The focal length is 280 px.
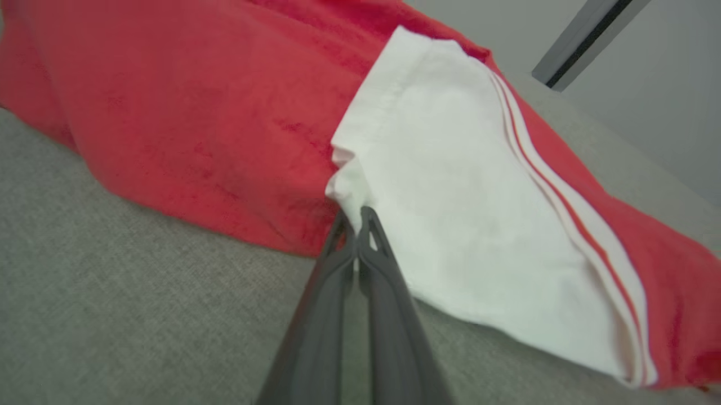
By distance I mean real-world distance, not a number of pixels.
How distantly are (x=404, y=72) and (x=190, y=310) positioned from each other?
0.436 feet

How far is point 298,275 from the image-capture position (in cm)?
11.1

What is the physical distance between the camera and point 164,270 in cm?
10.3

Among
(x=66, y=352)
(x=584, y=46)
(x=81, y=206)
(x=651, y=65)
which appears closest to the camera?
(x=66, y=352)

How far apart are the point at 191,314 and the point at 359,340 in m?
0.063

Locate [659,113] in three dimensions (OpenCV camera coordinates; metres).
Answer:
(0.459, -0.132, 0.394)

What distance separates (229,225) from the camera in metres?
0.110

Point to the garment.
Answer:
[197, 113]

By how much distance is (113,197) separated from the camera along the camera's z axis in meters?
0.112

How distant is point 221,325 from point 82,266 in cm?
5.8

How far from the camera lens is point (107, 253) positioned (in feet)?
0.336

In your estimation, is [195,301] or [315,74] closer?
[195,301]

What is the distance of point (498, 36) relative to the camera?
481 millimetres

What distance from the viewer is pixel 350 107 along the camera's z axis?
0.117 metres

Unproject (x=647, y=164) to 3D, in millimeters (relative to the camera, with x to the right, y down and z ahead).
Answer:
(259, -32, 235)

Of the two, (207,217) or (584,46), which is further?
(584,46)

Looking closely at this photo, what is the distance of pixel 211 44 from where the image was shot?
11.9 cm

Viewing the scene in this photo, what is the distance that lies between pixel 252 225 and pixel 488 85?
0.127 m
